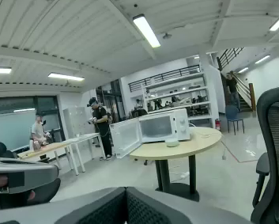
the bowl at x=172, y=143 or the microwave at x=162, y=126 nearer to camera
bowl
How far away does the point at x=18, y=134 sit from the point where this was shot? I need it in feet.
9.4
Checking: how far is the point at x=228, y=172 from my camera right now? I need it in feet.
4.8
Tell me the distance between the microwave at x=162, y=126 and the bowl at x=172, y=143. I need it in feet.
1.0
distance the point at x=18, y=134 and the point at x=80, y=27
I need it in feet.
12.8
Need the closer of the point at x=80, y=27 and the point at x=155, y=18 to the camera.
point at x=80, y=27
